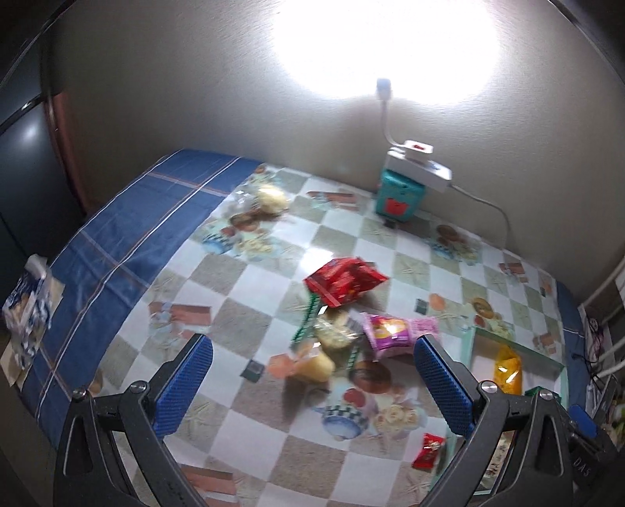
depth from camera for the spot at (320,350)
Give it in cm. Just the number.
22

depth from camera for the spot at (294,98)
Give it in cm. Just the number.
38

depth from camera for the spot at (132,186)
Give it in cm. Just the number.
42

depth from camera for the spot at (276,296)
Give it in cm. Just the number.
30

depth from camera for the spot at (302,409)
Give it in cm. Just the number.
22

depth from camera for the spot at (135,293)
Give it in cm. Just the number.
27

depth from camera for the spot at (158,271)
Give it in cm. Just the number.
30

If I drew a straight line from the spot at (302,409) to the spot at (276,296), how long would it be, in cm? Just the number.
14

